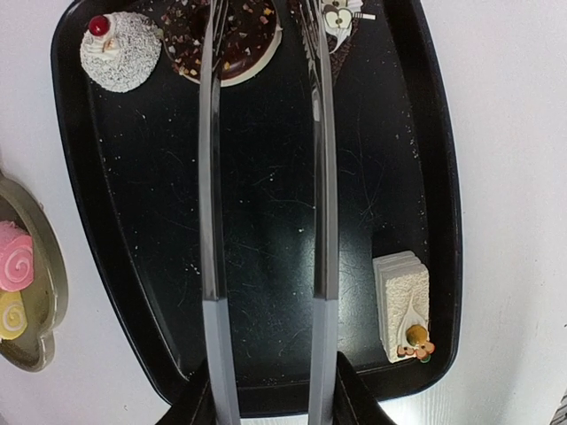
Should the TCP slide left or right to align with the chocolate doughnut at x=252, y=31? -> left
My fingers vs the black tray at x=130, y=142: how far apart, left to right? (Unit: inches) A rough figure will do. -> 4 inches left
How far laterally do the gripper fingers have to travel to be aligned with the cherry at x=99, y=26? (Unit: inches) A rough figure will do. -> 4 inches left
Please report the up or down distance, in the wrist camera image, between the gripper's pointing line and the chocolate doughnut at x=252, y=31. (Unit: inches) A rough figure will do. -> 4 inches up
how much further forward from the gripper tips to the cherry at x=99, y=26
(Unit: inches) A rough figure will do. -> 4 inches
How far forward until the jaws are level with the black tray? (Unit: inches) A rough figure will do. -> 5 inches
